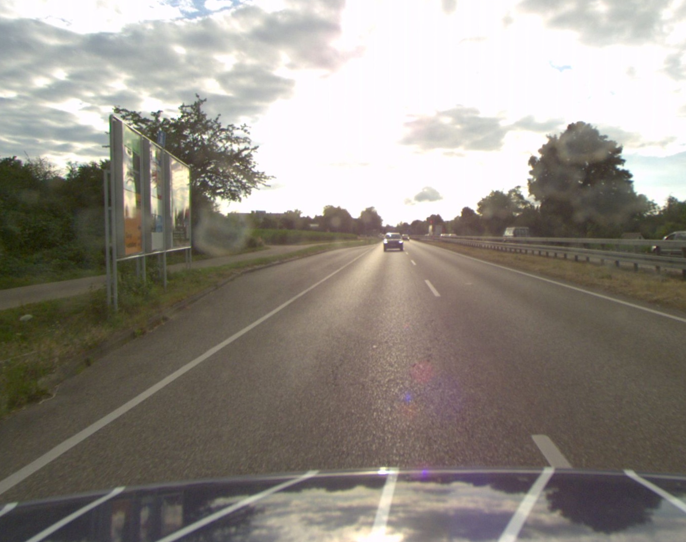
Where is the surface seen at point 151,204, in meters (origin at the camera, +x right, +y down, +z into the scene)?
(-4.63, -1.68, 11.90)

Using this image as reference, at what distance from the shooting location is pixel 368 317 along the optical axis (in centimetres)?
928

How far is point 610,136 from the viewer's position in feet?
150

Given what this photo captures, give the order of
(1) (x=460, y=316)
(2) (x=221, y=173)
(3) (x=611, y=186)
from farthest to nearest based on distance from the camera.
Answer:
(3) (x=611, y=186), (2) (x=221, y=173), (1) (x=460, y=316)

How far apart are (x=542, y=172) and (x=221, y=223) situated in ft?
112

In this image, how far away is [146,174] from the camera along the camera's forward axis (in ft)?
38.1

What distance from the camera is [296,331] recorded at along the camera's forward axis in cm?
825

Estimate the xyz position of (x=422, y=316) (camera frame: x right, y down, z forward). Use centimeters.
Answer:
(165, 90, 917)

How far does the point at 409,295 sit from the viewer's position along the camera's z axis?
40.8 feet

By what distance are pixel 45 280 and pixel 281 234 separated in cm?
3990

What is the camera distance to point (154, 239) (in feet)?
36.6

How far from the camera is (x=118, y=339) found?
7.66 m

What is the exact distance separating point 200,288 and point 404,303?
6.39 metres

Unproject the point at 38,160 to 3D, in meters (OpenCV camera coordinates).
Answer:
(-16.10, -6.00, 26.41)

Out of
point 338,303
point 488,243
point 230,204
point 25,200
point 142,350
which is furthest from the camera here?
point 488,243

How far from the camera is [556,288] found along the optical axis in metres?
12.1

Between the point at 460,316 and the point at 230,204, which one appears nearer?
the point at 460,316

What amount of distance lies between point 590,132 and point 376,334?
158ft

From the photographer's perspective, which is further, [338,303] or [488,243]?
[488,243]

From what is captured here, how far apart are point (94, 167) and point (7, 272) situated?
47.3ft

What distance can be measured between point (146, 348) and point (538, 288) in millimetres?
9914

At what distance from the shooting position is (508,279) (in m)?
15.0

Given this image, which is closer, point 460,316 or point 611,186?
point 460,316
